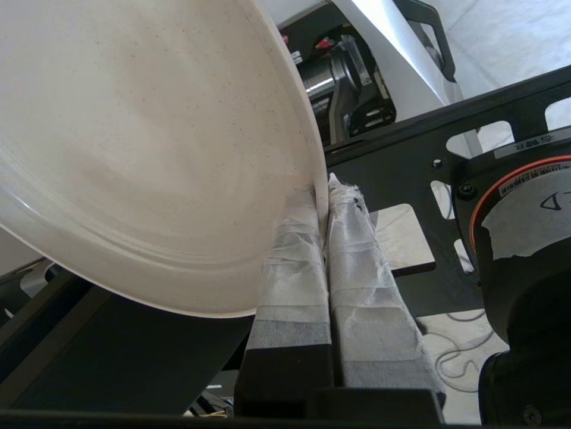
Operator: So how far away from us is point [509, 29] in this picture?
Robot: 89.6 cm
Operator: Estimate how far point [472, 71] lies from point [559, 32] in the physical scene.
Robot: 19.3 cm
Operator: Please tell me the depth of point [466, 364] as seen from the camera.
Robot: 164.5 cm
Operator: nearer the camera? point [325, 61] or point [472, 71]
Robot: point [325, 61]
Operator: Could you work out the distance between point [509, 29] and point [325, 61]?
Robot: 45.8 cm
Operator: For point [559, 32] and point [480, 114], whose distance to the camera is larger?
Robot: point [559, 32]
